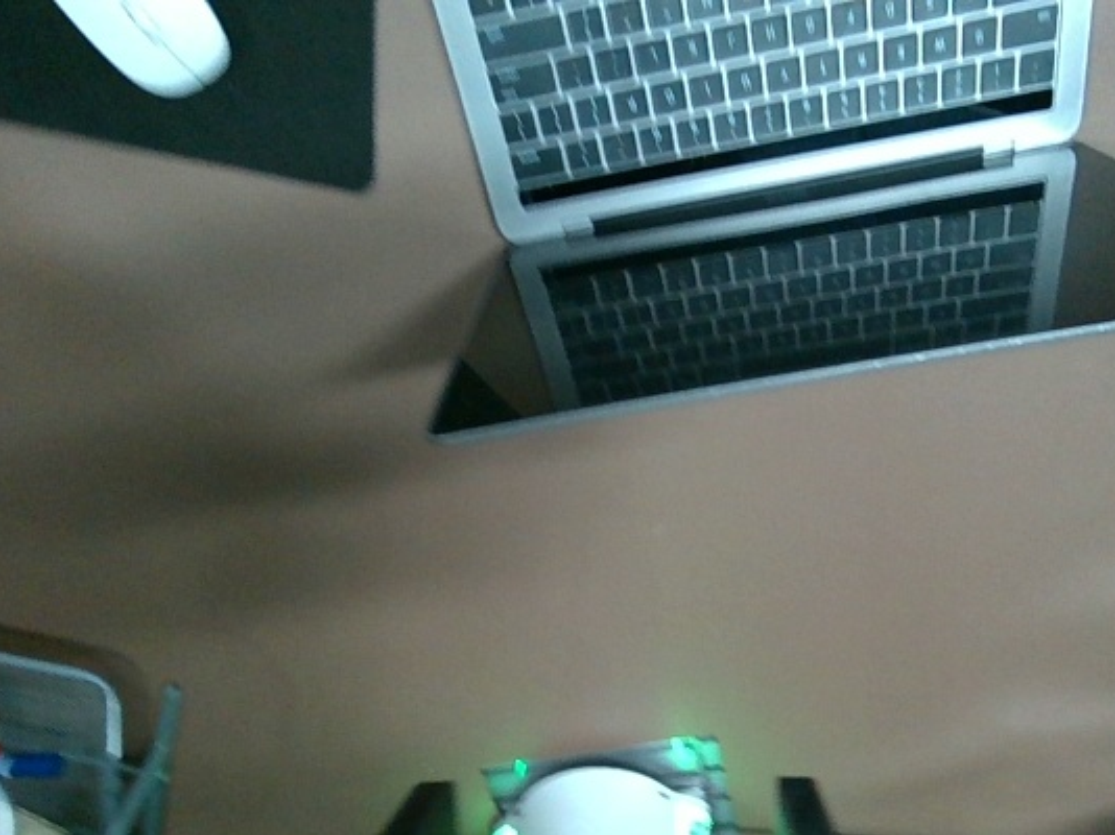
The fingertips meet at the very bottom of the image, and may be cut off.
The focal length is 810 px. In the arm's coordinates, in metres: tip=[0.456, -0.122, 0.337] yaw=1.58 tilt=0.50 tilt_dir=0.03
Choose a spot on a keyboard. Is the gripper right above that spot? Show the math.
Keyboard: pixel (604, 84)
Going straight down, the gripper lands at: (637, 280)
Gap right in the image ≈ -0.012 m
Gap up in the image ≈ 0.098 m
Image right, in the arm's axes = (cos(yaw), sin(yaw)) = (cos(1.58), sin(1.58)) = (-0.009, 1.000)
Image up, in the arm's axes = (-sin(yaw), cos(yaw)) = (-1.000, -0.009)
Move = gap right × image right + gap up × image up = -0.012 × (-0.009, 1.000) + 0.098 × (-1.000, -0.009) = (-0.098, -0.013) m
Target = tip + move = (0.456, -0.122) + (-0.098, -0.013) = (0.358, -0.135) m
Length of the move = √((-0.098)² + (-0.013)²) = 0.099 m
Lined up (within 0.02 m)? 0.099 ≥ 0.02, so no
